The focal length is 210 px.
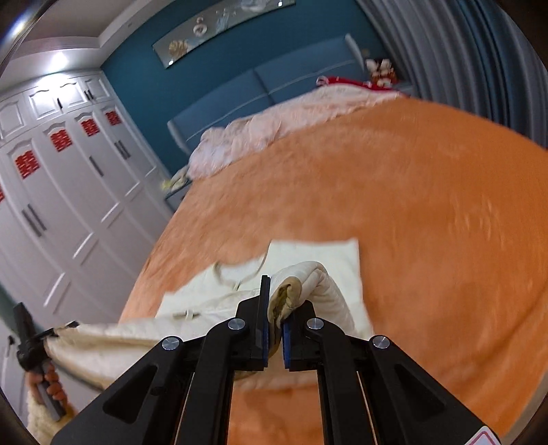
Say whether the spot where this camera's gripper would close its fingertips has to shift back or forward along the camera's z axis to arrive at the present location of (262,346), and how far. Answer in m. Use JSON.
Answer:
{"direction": "back", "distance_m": 0.056}

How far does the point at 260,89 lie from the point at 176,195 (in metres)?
1.30

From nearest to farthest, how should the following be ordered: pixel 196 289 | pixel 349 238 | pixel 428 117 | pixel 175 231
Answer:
pixel 349 238 < pixel 196 289 < pixel 428 117 < pixel 175 231

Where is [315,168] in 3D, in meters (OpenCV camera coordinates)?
(0.151, -0.229, 0.763)

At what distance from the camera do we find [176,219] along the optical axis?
44.39 inches

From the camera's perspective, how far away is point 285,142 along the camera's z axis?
1243 millimetres

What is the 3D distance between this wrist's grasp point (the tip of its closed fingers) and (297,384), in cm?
23.3

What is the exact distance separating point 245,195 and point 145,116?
6.081ft

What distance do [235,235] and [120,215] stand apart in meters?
1.34

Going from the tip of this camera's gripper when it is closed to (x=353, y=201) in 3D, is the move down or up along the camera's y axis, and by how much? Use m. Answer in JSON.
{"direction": "up", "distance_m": 0.109}

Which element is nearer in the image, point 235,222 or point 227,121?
point 235,222

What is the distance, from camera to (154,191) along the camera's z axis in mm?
1904

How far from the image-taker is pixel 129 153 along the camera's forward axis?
64.89 inches

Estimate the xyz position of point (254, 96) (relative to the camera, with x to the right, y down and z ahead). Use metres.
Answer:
(-0.183, -1.177, 1.595)

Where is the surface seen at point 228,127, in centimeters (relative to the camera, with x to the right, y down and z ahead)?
(-36.8, -81.0, 151.2)

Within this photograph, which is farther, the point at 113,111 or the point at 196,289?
the point at 113,111

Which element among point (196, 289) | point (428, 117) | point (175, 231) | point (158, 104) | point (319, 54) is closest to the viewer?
point (196, 289)

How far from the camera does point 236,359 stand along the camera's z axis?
68 mm

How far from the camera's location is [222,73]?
152.2 cm

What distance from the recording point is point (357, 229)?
0.43m

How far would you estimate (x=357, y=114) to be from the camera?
1077 mm

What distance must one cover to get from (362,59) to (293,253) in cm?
199.8

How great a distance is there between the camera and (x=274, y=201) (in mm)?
718

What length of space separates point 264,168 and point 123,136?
172.8 cm

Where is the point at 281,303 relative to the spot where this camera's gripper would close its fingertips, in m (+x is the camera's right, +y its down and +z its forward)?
(0.002, -0.002, -0.036)

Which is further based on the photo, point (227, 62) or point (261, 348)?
point (227, 62)

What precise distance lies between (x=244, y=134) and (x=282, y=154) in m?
0.54
